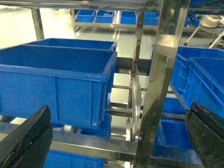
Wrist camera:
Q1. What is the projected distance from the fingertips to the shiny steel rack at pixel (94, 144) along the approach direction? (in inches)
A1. 8.3 in.

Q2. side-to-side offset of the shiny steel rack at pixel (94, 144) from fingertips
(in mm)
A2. Left by 36 mm.

